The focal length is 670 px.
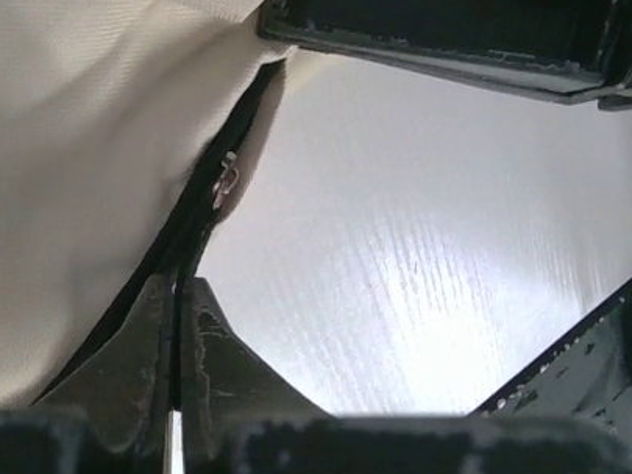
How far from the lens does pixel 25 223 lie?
18.0cm

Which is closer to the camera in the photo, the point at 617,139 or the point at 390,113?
the point at 390,113

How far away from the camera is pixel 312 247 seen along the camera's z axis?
276 mm

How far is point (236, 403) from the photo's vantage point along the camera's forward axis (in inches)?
3.17

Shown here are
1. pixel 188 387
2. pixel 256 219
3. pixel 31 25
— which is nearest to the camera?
pixel 188 387

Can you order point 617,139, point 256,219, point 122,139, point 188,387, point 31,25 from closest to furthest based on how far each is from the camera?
point 188,387 → point 31,25 → point 122,139 → point 256,219 → point 617,139

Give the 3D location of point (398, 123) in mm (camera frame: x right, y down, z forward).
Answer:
(32, -47, 285)

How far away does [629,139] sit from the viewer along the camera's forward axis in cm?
38.8

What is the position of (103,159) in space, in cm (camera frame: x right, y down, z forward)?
(-6.1, -2.2, 18.5)

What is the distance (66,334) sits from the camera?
0.198 meters

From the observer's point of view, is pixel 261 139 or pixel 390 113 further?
pixel 390 113

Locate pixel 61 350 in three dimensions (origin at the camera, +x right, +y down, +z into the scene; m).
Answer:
(-0.079, 0.035, 0.199)

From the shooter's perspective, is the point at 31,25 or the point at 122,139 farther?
the point at 122,139

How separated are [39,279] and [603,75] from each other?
0.504ft

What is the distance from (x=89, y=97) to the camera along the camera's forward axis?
0.178 metres

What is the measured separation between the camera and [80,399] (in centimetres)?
7.8

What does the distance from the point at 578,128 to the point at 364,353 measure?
0.157 m

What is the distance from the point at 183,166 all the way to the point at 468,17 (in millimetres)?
86

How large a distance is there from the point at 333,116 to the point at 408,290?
9.5 centimetres

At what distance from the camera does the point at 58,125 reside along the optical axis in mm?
176

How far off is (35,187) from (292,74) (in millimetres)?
101

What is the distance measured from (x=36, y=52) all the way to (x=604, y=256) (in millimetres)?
336

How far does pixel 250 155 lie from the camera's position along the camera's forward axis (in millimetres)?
204
